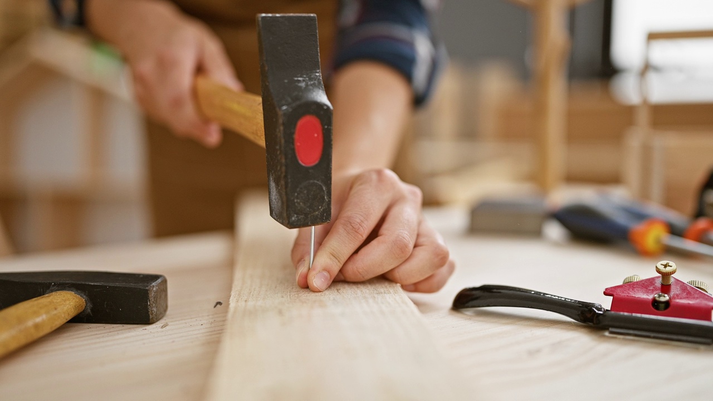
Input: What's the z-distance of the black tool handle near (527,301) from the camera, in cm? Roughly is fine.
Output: 39 cm
